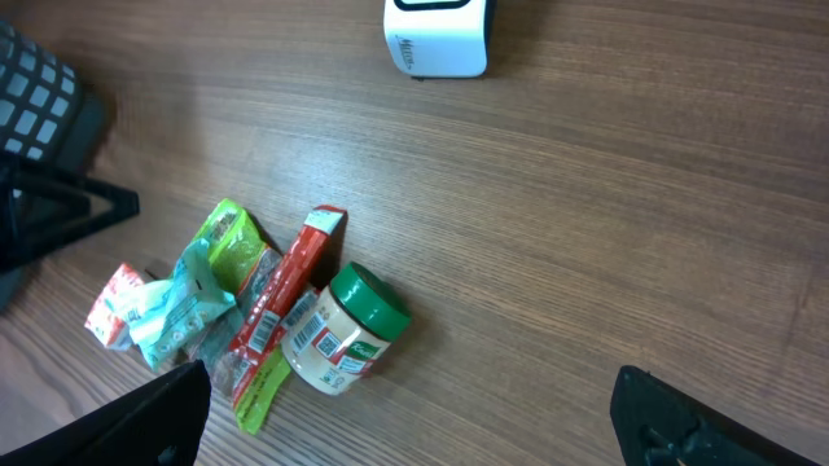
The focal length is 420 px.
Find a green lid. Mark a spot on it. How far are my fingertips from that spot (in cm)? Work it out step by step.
Where the fingertips would meet: pixel (409, 386), depth ≈ 9.5 cm
Green lid: pixel (372, 303), depth ≈ 29.7 cm
Forward = object depth - fingertip depth = 29.7 - 9.5 = 20.2 cm
Right of the fingertips ≈ -2.7 cm
Down from the fingertips ≈ 1.6 cm
Total distance = √(forward² + right² + down²) = √(20.2² + (-2.7)² + 1.6²) = 20.4 cm
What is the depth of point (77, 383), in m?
0.444
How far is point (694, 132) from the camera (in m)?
0.321
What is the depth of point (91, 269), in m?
0.483
